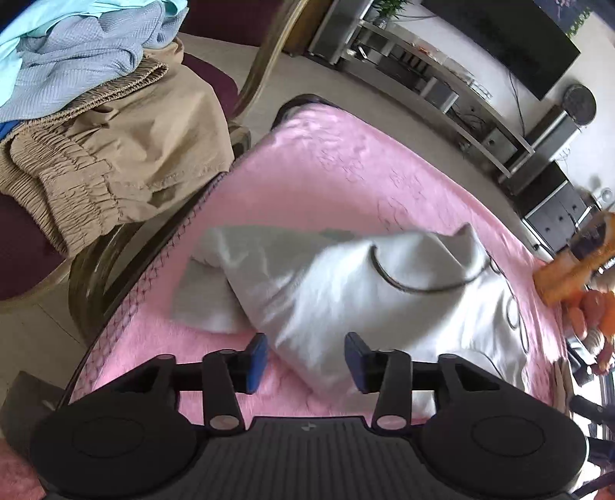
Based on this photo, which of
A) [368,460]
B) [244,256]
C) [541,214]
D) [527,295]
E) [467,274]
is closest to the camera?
[368,460]

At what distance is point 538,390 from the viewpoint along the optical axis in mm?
310

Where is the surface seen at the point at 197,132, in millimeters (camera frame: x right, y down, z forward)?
(-92, -116, 204)

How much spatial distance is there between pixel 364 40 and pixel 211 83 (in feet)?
6.759

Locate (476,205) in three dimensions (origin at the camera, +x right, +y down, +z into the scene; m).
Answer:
(0.325, -0.132, 0.481)

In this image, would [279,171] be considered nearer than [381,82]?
Yes

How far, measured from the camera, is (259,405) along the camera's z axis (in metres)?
0.169

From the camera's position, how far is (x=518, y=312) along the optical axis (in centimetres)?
26.1

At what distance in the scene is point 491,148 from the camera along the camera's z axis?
1.788 m

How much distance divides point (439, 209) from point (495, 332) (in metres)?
0.232

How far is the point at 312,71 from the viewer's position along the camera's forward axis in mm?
1595

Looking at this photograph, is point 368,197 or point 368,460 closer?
point 368,460

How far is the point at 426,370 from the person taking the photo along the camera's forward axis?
0.292ft

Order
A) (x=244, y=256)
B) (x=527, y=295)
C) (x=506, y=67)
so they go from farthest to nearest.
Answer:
(x=506, y=67)
(x=527, y=295)
(x=244, y=256)

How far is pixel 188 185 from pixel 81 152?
0.290ft

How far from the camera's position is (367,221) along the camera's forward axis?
1.025 feet

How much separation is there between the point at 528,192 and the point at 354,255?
2.525 meters

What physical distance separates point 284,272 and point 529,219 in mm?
2513

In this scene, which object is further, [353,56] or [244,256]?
[353,56]

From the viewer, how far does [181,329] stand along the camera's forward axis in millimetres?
175

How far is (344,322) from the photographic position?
0.604 feet

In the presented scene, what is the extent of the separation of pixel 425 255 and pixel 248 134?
0.867ft

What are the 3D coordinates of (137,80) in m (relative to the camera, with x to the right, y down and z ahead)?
(-0.139, -0.155, 0.160)
